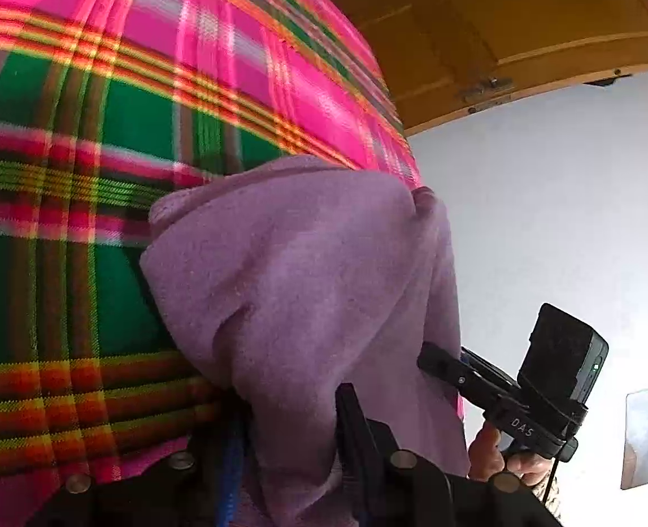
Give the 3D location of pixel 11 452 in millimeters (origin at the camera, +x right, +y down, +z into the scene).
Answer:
(-86, 50, 56)

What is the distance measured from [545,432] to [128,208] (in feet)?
0.815

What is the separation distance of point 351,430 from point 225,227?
0.074 meters

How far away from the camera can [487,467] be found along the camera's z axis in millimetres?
204

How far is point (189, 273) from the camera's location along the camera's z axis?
0.335 feet

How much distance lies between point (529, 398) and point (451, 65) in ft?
3.565

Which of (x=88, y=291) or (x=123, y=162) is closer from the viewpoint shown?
(x=88, y=291)

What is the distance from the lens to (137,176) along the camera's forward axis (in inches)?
4.78

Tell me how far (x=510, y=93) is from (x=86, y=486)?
3.686 feet

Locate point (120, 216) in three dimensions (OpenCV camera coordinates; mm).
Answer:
(-74, -19, 111)

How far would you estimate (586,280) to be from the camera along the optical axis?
0.859 m

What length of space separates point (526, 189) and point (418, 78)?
0.498m

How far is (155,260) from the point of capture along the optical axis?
3.89 inches

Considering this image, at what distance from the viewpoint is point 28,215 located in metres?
0.081

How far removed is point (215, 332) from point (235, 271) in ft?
0.067

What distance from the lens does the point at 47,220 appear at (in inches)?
3.40

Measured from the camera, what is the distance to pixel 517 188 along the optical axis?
39.27 inches

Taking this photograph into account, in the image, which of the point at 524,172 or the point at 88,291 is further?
the point at 524,172

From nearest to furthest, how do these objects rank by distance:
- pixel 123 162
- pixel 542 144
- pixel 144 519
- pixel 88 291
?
pixel 144 519 < pixel 88 291 < pixel 123 162 < pixel 542 144

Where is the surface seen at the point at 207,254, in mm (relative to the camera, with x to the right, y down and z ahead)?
(-36, -3, 105)

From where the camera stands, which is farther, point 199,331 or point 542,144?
point 542,144

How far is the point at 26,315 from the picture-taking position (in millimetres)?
74

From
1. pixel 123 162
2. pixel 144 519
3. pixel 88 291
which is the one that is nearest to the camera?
pixel 144 519
